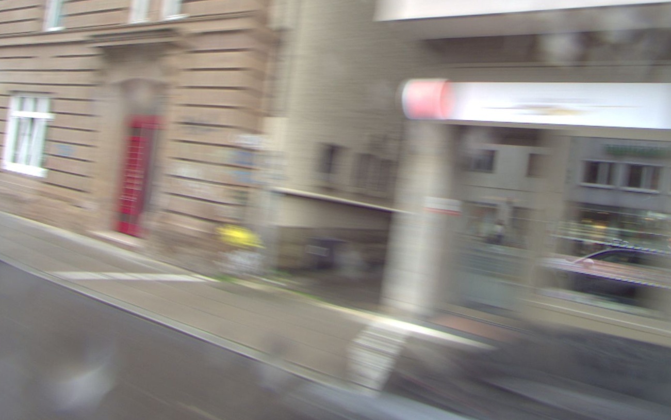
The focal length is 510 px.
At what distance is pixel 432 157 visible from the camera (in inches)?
254

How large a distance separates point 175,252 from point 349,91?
4.50 m

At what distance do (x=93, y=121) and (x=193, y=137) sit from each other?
3.12m

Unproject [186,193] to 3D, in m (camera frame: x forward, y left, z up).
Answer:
(8.61, 2.42, 0.27)

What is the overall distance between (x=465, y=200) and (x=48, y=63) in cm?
980

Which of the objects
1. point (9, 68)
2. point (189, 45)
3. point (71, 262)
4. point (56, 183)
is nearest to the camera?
point (71, 262)

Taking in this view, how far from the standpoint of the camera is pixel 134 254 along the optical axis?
911cm

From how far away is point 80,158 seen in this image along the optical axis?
419 inches

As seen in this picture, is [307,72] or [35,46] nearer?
[307,72]

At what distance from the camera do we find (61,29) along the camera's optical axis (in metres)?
11.4

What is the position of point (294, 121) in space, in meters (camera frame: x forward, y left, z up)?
(9.10, 0.71, 1.52)

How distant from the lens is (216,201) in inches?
321

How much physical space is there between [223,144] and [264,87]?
114 centimetres

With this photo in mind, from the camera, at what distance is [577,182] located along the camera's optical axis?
11.4 metres

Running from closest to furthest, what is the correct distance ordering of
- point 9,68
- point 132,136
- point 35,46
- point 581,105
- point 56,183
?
point 581,105
point 132,136
point 56,183
point 35,46
point 9,68

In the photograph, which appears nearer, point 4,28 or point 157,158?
point 157,158

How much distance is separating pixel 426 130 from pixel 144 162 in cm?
568

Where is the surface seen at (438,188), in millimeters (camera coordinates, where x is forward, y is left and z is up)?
(6544, -1344, 265)

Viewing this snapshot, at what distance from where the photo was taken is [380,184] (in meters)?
11.9

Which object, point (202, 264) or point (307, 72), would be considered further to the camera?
point (307, 72)

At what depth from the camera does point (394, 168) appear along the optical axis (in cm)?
1206

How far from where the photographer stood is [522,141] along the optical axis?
6.36 meters

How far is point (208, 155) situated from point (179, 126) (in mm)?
928
